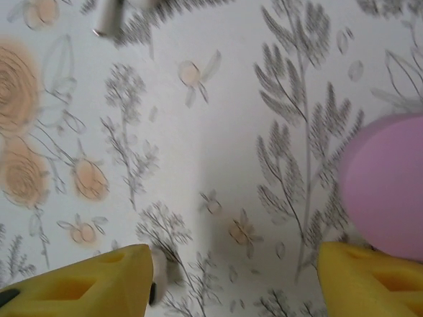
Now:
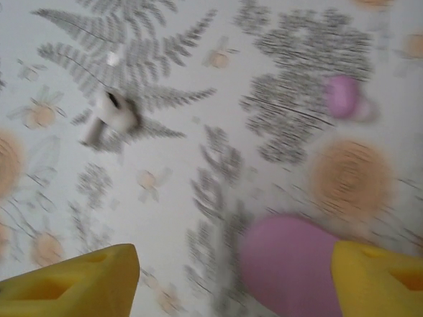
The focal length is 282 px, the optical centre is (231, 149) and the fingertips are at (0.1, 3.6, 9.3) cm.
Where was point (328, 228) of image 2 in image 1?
out of view
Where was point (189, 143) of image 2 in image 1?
[243, 8]
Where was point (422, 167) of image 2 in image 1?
out of view
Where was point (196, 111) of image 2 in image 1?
out of view
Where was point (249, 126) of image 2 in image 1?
out of view
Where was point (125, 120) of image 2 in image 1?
out of view
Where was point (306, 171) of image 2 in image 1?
out of view
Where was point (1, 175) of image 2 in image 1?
[20, 96]
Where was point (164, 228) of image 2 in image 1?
[223, 139]
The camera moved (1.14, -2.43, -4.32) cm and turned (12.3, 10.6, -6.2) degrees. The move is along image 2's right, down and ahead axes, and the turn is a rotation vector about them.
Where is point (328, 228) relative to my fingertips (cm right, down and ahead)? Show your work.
Match in image 1: out of view, so can't triangulate
Depth by eye: about 14.1 cm
Right of the camera = (x - centre x) * depth / focal length = (328 - 231) * 14.1 / 282 = 4.9 cm
Down from the camera = (y - centre y) * depth / focal length = (228 - 149) * 14.1 / 282 = 3.9 cm
Offset = (right, down, depth) - fingertips = (4.9, 3.9, 14.1) - (0.1, 3.6, 9.3) = (4.8, 0.3, 4.8) cm
Would closing now pinch that exact spot? no
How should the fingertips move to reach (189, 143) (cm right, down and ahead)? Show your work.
Match in image 1: (243, 8)
Lens distortion: small
With the camera's turn undone = (243, 8) rotated by (-12.3, -10.6, 6.2) degrees = (203, 76)
Shift in y = 76 - 143 = -67 px
Pixels from centre = 76 - 149 = -73 px
Depth = (focal length * move down - pixels from centre * move ahead) / shift = (282 * (-2.43) - (-73) * (-4.32)) / (-67) = (-685.26 - 315.36) / (-67) = -1000.62 / (-67) = 14.9 cm
Right of the camera = (x - centre x) * depth / focal length = (189 - 231) * 14.9 / 282 = -2.2 cm
Down from the camera = (y - centre y) * depth / focal length = (143 - 149) * 14.9 / 282 = -0.3 cm
Offset = (right, down, depth) - fingertips = (-2.2, -0.3, 14.9) - (0.1, 3.6, 9.3) = (-2.3, -3.9, 5.6) cm
Would closing now pinch that exact spot? no
